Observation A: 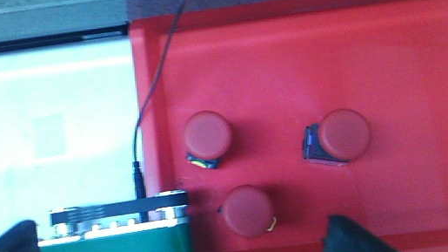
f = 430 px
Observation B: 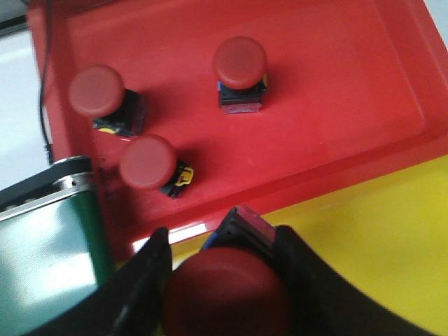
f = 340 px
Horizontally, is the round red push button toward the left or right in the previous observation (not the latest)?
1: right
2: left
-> 1
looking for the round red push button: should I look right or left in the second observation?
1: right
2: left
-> 2
